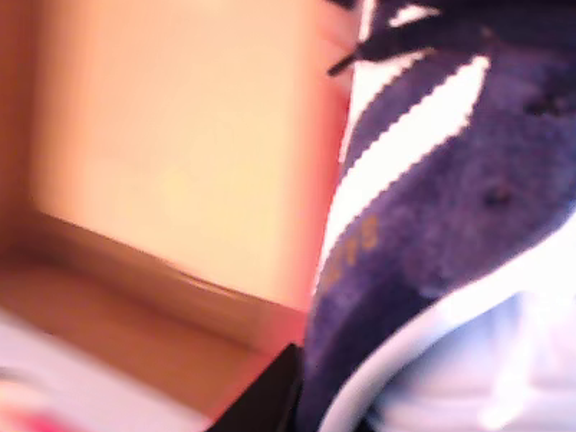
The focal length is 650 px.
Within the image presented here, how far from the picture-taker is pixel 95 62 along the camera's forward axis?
32.3cm

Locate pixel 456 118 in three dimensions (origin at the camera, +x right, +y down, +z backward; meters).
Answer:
(0.024, -0.014, -0.095)

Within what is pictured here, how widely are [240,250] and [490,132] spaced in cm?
22.2

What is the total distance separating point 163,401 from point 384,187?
0.621ft

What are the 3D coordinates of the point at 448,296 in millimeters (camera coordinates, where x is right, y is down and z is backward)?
(20, 10, -79)

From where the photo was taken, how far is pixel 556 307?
84 mm

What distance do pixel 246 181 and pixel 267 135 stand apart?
2.4 centimetres

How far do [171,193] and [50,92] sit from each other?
8.5 cm

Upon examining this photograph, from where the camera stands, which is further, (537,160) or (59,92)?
(59,92)

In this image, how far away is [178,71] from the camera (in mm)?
303

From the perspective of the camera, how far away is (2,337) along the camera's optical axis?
0.275m

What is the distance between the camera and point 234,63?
290 millimetres

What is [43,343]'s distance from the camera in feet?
0.906

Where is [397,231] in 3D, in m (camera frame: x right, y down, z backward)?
(0.015, 0.002, -0.091)

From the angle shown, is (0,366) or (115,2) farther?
(115,2)

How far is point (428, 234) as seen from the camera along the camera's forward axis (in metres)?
0.088

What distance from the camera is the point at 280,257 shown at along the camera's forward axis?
0.972 ft

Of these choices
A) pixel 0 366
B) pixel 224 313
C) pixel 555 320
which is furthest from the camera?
pixel 224 313

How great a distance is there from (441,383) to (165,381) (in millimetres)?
207

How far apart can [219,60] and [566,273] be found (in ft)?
0.762

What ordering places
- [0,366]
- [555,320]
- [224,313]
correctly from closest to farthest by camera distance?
[555,320] < [0,366] < [224,313]

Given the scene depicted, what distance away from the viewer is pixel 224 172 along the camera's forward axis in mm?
301

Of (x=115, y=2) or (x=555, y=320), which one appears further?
(x=115, y=2)
